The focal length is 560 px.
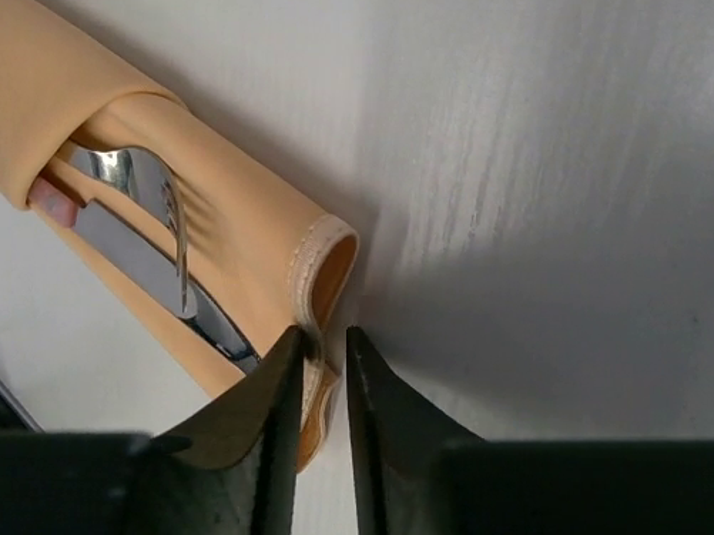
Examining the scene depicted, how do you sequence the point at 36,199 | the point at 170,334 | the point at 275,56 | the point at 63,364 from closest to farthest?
the point at 275,56 < the point at 170,334 < the point at 36,199 < the point at 63,364

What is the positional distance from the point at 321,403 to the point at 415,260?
5.5 cm

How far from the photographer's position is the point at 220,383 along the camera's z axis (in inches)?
6.87

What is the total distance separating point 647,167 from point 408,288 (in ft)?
0.190

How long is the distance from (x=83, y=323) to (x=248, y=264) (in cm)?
18.2

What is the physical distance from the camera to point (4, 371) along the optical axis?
433 mm

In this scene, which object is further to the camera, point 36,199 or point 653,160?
point 36,199

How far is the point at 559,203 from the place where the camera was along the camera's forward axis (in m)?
0.104

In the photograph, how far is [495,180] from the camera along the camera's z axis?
0.361ft

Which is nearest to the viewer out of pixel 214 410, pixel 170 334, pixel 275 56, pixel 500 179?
pixel 214 410

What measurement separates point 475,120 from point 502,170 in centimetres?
1.1

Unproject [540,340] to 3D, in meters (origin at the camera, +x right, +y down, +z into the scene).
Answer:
(0.037, 0.015, 0.115)

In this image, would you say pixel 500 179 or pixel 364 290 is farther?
pixel 364 290

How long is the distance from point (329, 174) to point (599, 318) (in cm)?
6.9

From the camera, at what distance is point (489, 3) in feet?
0.329

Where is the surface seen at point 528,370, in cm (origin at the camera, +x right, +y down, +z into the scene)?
(3.6, 2.2, 11.9)

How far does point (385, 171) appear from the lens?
0.127 metres

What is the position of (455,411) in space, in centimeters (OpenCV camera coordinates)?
(2.4, 3.5, 13.5)

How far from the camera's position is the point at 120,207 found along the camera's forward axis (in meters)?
0.183

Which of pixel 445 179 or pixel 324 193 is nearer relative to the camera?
pixel 445 179

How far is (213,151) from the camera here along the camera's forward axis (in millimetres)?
147

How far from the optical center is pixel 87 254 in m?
0.207

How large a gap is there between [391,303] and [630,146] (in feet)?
0.211
